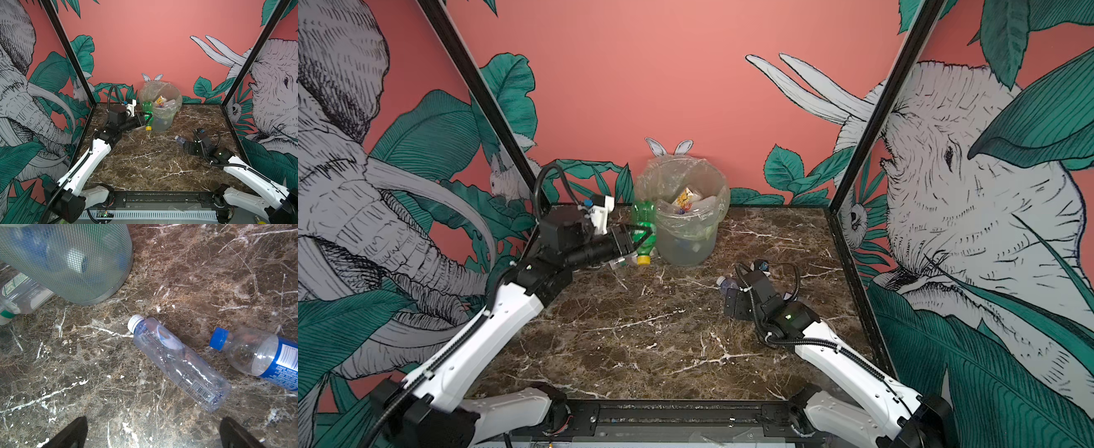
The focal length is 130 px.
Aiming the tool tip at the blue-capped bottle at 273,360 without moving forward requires fifteen centimetres right and zero centimetres up.
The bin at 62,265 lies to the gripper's left.
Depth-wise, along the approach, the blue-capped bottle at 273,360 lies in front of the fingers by seven centimetres.
